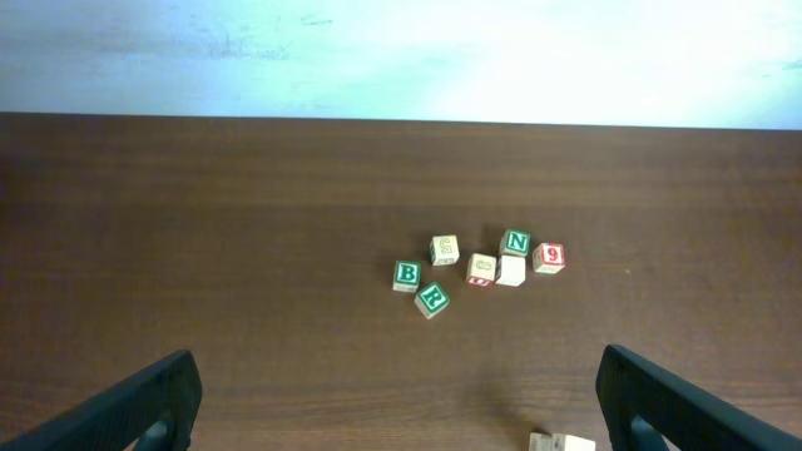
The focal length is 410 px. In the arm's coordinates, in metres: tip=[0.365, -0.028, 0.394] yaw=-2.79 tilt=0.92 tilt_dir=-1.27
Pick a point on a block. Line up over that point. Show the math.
Block: at (407, 268)
Spot straight below the gripper: (375, 416)
Gap right in the picture: about 0.033 m
Gap up in the picture: about 0.165 m
Picture right, in the arm's axes = (cos(yaw), sin(yaw)) = (cos(-2.79), sin(-2.79)) = (-0.939, -0.344)
Picture up, in the arm's axes = (-sin(yaw), cos(yaw)) = (0.344, -0.939)
Move = gap right * picture right + gap up * picture up = 0.033 * (-0.939, -0.344) + 0.165 * (0.344, -0.939) = (0.026, -0.166) m
Goal = tip + move = (0.365, -0.028) + (0.026, -0.166) = (0.391, -0.194) m
Distance to move = sqrt(0.026^2 + (-0.166)^2) = 0.168 m
Lined up before the move (within 0.02 m)? 0.168 >= 0.02, so no
